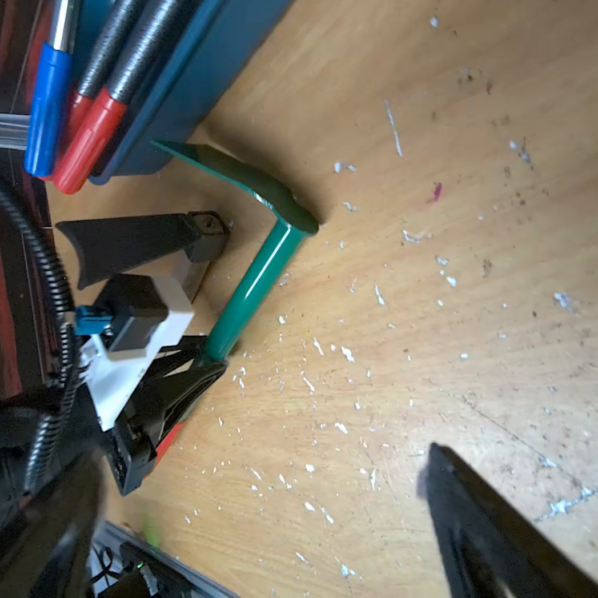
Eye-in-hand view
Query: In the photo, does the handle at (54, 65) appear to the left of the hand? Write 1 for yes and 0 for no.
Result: 1
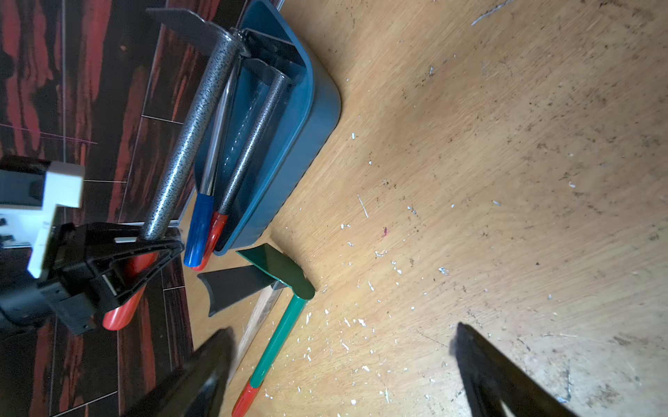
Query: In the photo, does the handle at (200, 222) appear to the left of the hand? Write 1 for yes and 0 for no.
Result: 1
